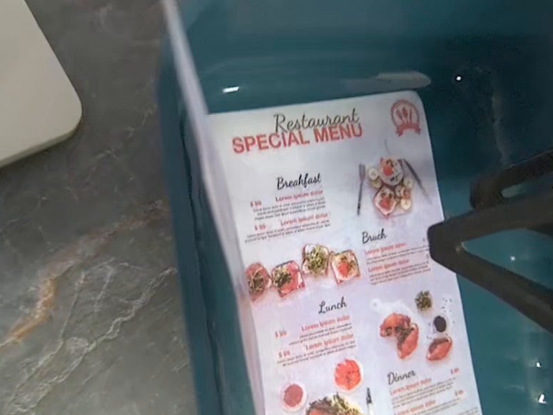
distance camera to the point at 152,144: 10.3 in.
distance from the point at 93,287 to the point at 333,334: 5.3 in.
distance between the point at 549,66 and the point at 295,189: 6.6 in.
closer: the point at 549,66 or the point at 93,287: The point at 93,287.
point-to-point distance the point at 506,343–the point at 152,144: 9.8 in.
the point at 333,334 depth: 10.8 in.
